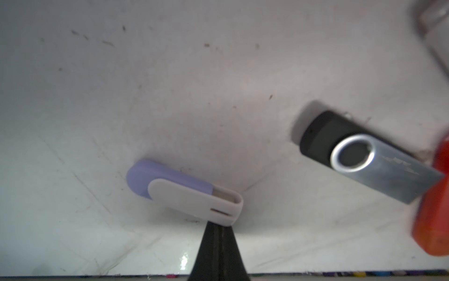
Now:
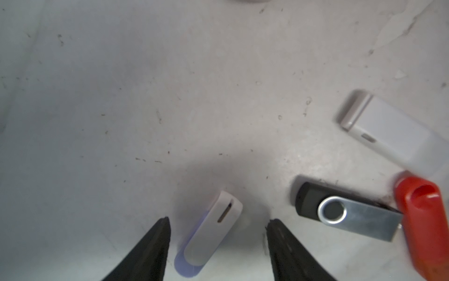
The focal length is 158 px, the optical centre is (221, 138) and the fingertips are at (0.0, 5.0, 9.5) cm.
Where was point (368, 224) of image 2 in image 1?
[392, 180]
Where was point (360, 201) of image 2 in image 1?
[396, 147]
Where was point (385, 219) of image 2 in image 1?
[418, 176]
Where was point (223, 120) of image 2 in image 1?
out of view
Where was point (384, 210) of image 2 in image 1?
[423, 166]
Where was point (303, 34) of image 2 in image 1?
out of view
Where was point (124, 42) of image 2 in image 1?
out of view
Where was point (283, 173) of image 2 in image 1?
[296, 94]
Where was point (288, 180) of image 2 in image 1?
[300, 106]
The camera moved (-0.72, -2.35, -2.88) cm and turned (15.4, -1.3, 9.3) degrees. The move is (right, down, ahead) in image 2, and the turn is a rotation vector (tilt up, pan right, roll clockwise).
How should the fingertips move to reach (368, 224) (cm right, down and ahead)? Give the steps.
Same point in image 1: (392, 180)
Lens distortion: small
Without the rotation = (392, 180) rotated by (-15.4, 1.3, -9.3) degrees = (425, 198)
Parallax in x = 425 - 368 = 57 px
Pixels from centre = 425 - 221 = 204 px
Depth = (focal length * move right - pixels from centre * move ahead) / parallax = (158 * (-0.72) - 204 * (-2.88)) / 57 = (-113.76 - (-587.52)) / 57 = 473.76 / 57 = 8.3 cm
Right of the camera ≈ 7.8 cm
Down from the camera ≈ 4.3 cm
Offset = (right, down, depth) - fingertips = (7.8, 4.3, 8.3) - (0.0, 5.0, 9.5) = (7.8, -0.7, -1.2) cm
Between the fingers? no
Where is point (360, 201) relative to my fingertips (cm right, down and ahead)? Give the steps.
Same point in image 1: (396, 147)
Lens distortion: small
Without the rotation = (396, 147) rotated by (-15.4, 1.3, -9.3) degrees = (412, 161)
Parallax in x = 412 - 360 = 52 px
Pixels from centre = 412 - 221 = 191 px
Depth = (focal length * move right - pixels from centre * move ahead) / parallax = (158 * (-0.72) - 191 * (-2.88)) / 52 = (-113.76 - (-550.08)) / 52 = 436.32 / 52 = 8.4 cm
Right of the camera ≈ 7.4 cm
Down from the camera ≈ 3.1 cm
Offset = (right, down, depth) - fingertips = (7.4, 3.1, 8.4) - (0.0, 5.0, 9.5) = (7.4, -1.9, -1.1) cm
Between the fingers? no
